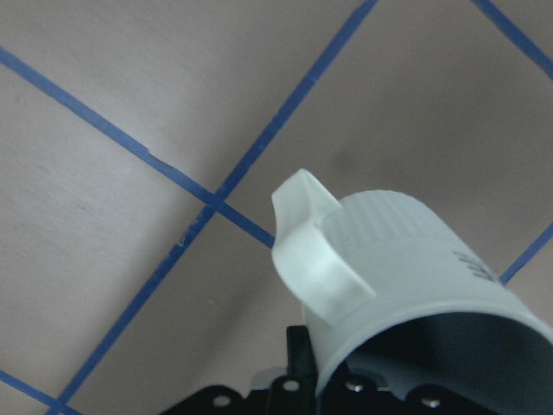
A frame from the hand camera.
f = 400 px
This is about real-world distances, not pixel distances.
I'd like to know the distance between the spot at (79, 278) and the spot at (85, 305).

2.4 centimeters

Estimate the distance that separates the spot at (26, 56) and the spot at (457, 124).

31.6 centimeters

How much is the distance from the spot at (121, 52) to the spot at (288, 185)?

17.3 centimeters

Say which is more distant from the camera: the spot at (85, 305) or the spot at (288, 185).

the spot at (85, 305)

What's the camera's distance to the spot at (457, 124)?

30.6 centimeters

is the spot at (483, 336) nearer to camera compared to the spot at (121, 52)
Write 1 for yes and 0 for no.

1

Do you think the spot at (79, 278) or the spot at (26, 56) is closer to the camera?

the spot at (26, 56)

